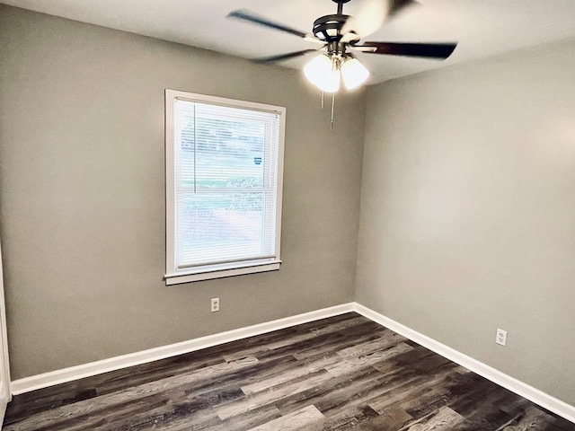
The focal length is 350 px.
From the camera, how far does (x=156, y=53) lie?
255cm

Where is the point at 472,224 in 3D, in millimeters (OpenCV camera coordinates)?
(1479, 68, 2818)

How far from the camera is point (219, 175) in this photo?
9.61ft

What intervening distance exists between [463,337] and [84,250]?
301 centimetres

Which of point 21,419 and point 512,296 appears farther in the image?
point 512,296

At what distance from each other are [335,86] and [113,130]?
1.61 m

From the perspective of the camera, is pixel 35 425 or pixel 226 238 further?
pixel 226 238

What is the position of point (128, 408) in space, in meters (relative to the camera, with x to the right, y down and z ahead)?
(-1.01, 1.22, 2.23)

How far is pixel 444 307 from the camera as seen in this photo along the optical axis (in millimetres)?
3062

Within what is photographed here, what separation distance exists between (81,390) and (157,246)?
108cm

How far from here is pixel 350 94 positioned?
141 inches

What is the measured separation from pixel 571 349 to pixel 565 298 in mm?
331

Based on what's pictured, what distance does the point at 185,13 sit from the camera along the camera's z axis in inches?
82.7

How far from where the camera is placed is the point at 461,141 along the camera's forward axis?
287 cm

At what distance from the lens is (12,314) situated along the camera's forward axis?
2.28 meters

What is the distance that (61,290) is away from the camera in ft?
7.90

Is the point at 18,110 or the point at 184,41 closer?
the point at 18,110

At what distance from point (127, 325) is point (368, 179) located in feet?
8.63

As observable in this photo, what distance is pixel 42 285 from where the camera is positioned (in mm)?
2344

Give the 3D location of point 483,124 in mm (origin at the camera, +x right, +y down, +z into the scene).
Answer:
(1514, -703, 2713)

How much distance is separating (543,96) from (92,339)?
357 centimetres
